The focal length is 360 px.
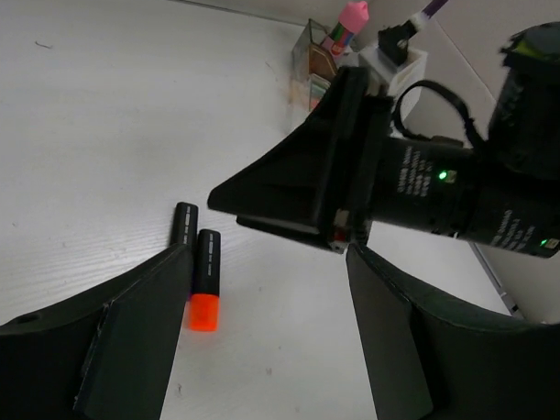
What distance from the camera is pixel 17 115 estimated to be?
1.144ft

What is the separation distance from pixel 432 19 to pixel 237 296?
65.7cm

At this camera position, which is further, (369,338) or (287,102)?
(287,102)

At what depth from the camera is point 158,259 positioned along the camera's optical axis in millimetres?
122

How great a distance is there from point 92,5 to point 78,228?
1.043ft

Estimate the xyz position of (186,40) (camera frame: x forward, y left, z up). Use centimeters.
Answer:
(52.1, 13.6, 24.6)

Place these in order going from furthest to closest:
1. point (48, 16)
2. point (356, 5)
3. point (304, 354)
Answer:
point (356, 5) > point (48, 16) > point (304, 354)

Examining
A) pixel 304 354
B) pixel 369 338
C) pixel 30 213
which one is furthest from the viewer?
pixel 304 354

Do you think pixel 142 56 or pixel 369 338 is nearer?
pixel 369 338

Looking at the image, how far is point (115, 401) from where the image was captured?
8.2 centimetres

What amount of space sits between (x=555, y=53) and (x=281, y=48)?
0.559m

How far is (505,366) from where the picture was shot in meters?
0.049

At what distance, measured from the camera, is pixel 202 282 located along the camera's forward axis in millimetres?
348

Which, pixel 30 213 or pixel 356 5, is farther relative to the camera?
pixel 356 5

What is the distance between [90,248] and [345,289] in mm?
291

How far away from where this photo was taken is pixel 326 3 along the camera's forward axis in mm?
736

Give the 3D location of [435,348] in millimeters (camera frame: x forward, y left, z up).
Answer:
(63, -28, -25)

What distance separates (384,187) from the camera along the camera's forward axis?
0.689 feet

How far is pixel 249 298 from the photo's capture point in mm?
380

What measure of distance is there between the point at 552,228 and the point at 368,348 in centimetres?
13.7

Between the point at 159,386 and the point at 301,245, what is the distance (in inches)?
13.60

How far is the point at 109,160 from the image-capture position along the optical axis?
0.375m

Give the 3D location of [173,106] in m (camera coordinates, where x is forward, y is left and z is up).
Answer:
(0.452, 0.134, 0.130)
